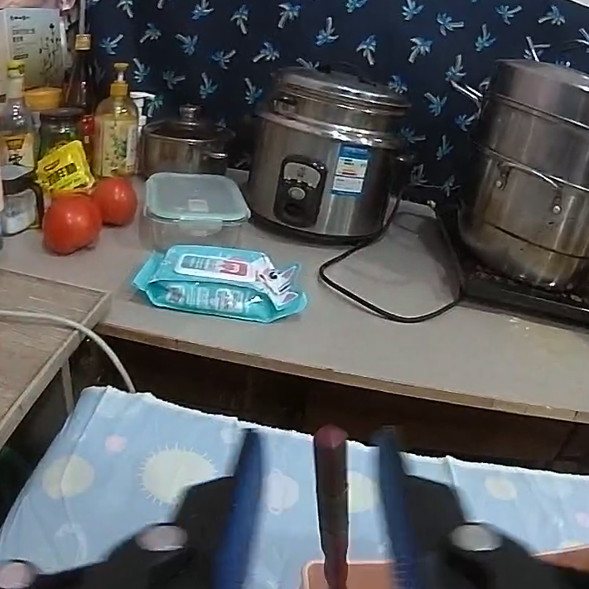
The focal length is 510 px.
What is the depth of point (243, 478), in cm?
10.1
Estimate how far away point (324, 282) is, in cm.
70.9
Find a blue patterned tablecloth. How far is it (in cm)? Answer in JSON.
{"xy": [119, 500], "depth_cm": 35.5}
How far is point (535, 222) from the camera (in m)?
0.679
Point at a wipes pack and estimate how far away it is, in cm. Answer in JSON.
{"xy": [219, 285], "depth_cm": 57.7}
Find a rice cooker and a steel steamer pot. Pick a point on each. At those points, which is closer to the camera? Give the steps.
Rice cooker: at (326, 169), depth: about 74.0 cm
Steel steamer pot: at (558, 185), depth: about 63.7 cm
Comparison: 63.7 < 74.0
Closer: steel steamer pot
